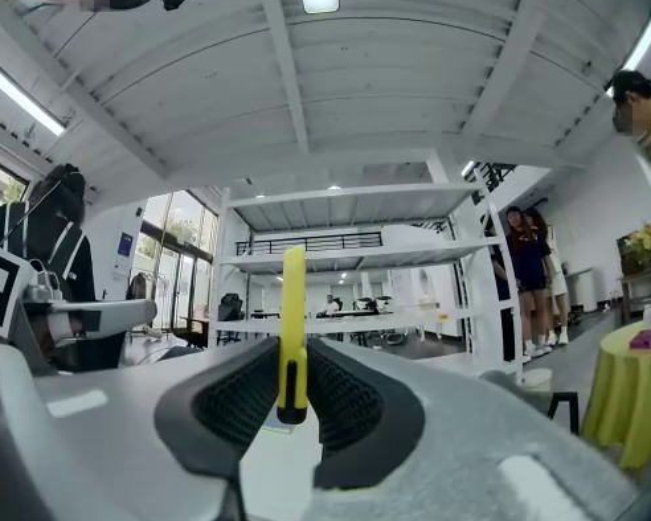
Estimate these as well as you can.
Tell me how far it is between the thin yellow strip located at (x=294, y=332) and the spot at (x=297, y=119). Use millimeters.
1853 mm
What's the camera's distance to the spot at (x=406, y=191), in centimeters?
122.4 cm
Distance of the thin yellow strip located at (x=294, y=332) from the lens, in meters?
0.105 m
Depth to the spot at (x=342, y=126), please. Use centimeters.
176.9 cm
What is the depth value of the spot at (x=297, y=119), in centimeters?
146.6 cm
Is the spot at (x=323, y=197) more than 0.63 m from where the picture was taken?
yes
